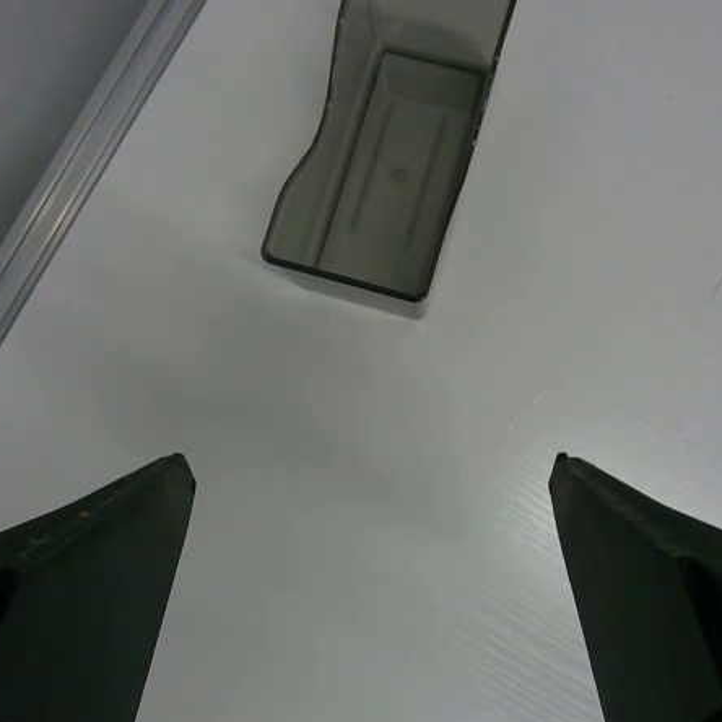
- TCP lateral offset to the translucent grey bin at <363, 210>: 0.4 in to the left
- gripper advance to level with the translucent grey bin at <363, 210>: 8.9 in
